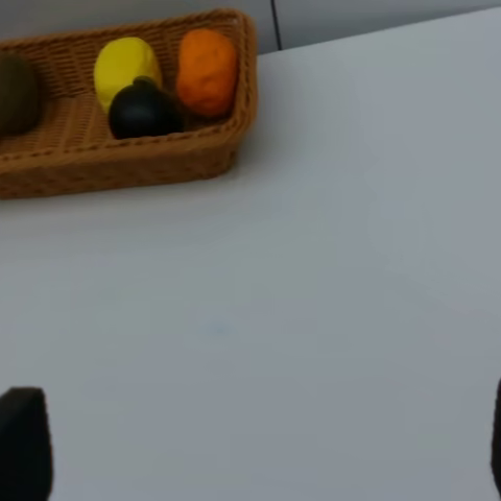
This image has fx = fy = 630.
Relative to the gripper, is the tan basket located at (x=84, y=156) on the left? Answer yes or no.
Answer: yes
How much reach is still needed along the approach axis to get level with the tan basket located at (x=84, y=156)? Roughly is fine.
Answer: Roughly 41 cm ahead of the tips.
